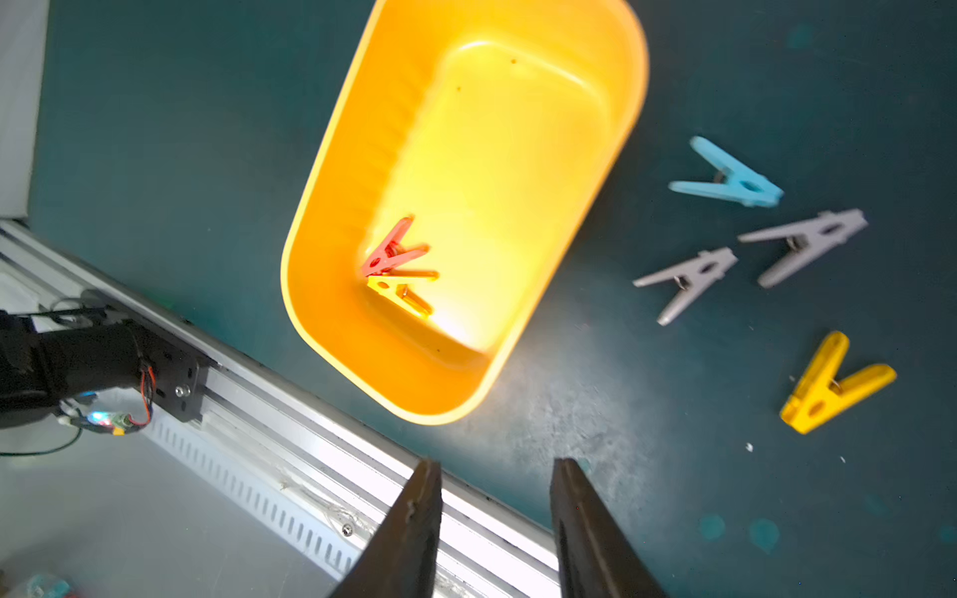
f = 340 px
[INFO] measured fingertip distance to the yellow clothespin near (402, 295): 19.8 centimetres
[INFO] measured fingertip distance to the light blue clothespin near (729, 182): 22.3 centimetres
[INFO] measured fingertip distance to the red clothespin near (391, 254): 21.3 centimetres
